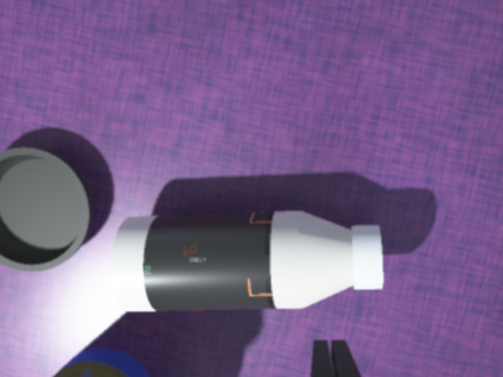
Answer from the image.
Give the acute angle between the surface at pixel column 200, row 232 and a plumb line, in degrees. 38
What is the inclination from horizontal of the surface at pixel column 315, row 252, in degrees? 32
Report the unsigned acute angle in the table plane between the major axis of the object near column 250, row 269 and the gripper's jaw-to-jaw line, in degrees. 3
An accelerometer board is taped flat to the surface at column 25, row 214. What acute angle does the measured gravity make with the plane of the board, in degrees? 90
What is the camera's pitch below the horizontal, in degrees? 76
